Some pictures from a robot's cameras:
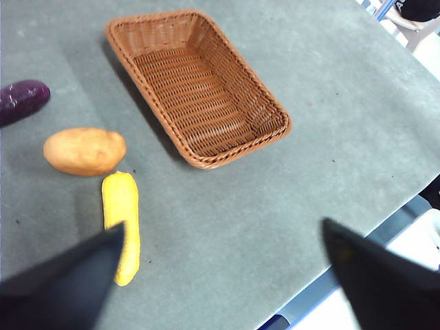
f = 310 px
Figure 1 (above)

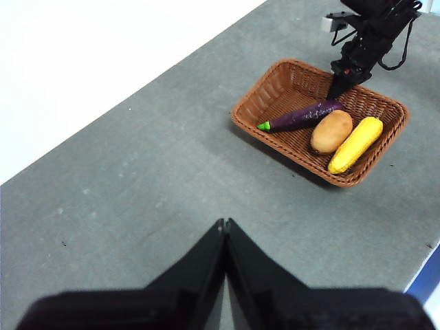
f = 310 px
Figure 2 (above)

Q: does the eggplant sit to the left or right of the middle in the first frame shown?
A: Left.
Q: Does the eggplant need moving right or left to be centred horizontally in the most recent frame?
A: Left.
